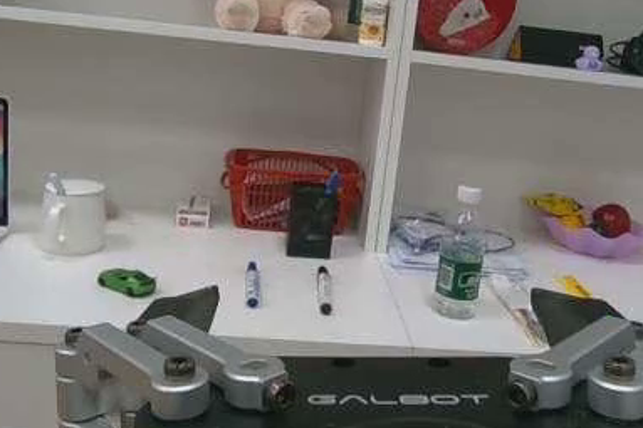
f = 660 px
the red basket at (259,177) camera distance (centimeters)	113.7
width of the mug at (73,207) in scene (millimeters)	86
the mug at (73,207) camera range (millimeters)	942
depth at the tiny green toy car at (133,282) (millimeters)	844
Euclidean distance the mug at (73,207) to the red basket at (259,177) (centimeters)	31.4
